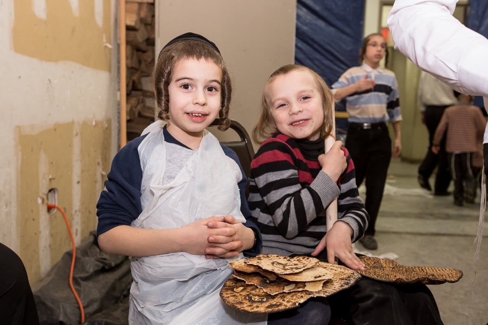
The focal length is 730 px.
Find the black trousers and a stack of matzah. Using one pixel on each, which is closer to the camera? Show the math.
Black trousers: pixel (370, 163), depth ≈ 425.4 cm
Stack of matzah: pixel (282, 282), depth ≈ 194.4 cm
Depths: 194.4 < 425.4
Answer: stack of matzah
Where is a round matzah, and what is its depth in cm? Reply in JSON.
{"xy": [283, 300], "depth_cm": 187.9}
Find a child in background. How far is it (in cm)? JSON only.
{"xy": [371, 122], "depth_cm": 415.9}
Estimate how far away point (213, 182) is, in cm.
213.4
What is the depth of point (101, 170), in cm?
360.1
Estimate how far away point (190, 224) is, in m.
2.04
